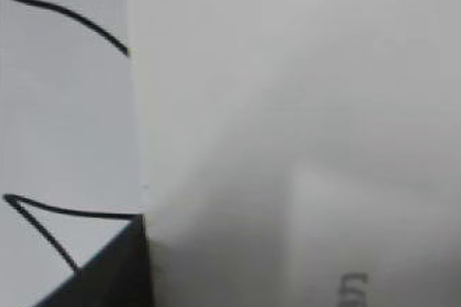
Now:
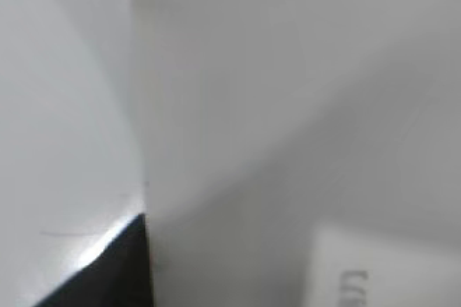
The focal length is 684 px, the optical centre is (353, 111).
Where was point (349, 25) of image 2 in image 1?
out of view
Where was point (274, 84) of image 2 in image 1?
out of view
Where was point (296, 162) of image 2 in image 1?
out of view
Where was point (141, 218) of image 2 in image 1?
on the gripper
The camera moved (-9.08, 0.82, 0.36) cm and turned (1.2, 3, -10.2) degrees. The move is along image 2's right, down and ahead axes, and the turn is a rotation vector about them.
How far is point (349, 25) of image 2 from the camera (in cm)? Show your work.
In image 1: out of view, so can't triangulate
Depth ~ 9.7 cm
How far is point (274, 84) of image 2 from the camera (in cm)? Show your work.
In image 1: out of view, so can't triangulate
Depth ~ 9.9 cm
